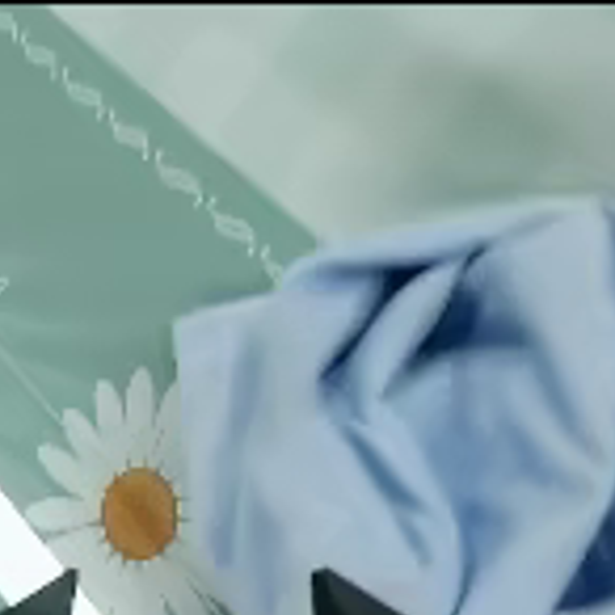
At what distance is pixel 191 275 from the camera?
1.345 feet

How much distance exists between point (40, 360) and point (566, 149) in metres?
0.242

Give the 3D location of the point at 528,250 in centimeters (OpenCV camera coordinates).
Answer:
(7.2, -1.8, 33.1)

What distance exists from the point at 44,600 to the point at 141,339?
255mm

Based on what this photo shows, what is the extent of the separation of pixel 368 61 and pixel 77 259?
0.507ft

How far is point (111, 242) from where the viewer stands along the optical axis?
432 mm

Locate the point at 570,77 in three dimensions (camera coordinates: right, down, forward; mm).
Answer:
(88, -77, 353)

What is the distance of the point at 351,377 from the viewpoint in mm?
352

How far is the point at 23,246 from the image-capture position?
1.494 ft

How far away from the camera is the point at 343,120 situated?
39.0 centimetres

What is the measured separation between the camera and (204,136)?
418 millimetres

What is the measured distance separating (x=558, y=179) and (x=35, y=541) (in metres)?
0.268

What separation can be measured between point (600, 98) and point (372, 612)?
0.232 metres

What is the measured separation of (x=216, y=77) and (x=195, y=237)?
6.8 centimetres

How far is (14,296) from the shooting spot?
17.83 inches

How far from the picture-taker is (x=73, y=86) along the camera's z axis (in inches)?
17.96

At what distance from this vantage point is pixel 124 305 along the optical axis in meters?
0.423

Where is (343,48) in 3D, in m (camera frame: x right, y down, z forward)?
(0.013, -0.100, 0.395)
